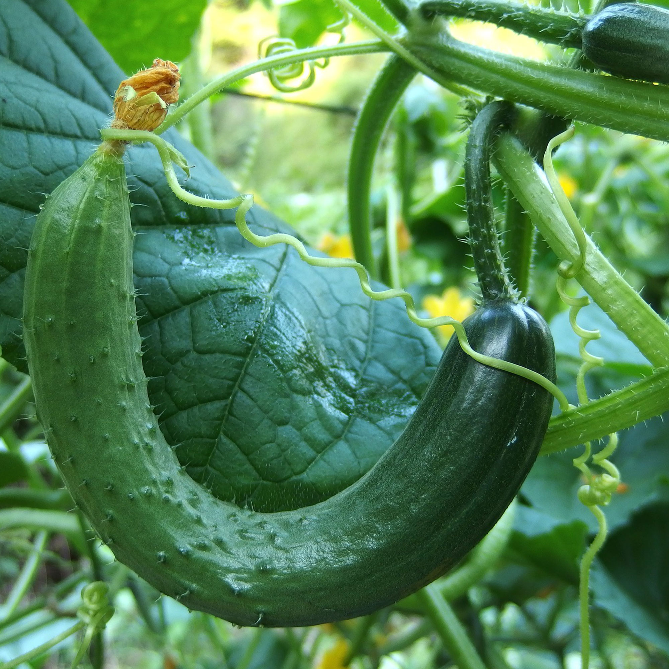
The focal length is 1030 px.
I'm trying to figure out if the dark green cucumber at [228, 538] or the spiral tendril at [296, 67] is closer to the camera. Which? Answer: Comparing the dark green cucumber at [228, 538] with the spiral tendril at [296, 67], the nearer to the camera is the dark green cucumber.
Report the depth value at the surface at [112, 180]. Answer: The distance between the lens and the surface at [112, 180] is 31.4 cm.
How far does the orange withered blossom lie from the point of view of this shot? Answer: The orange withered blossom sits 31.3 cm from the camera.
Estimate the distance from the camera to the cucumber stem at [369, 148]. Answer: From the viewpoint of this photo, the cucumber stem at [369, 148] is 41.2 cm away.
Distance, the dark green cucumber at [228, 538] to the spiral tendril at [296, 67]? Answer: The Euclidean distance from the dark green cucumber at [228, 538] to the spiral tendril at [296, 67] measures 18.9 cm.
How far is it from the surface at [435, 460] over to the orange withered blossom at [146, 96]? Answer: The actual distance between the surface at [435, 460] and the orange withered blossom at [146, 96] is close to 14.1 cm.
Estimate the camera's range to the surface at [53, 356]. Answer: The surface at [53, 356] is at a depth of 30.8 cm.
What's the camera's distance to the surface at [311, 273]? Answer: The surface at [311, 273] appears at a camera distance of 39.5 cm.
